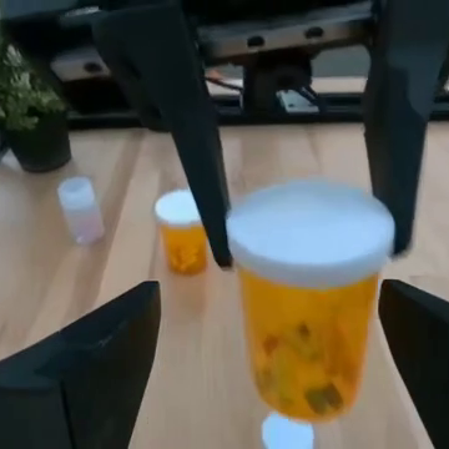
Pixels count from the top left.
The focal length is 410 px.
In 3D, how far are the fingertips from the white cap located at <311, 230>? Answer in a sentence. I'd put it at 2.1cm.
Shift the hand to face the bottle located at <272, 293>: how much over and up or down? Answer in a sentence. I'd say 0.0cm to the right and 0.3cm up.
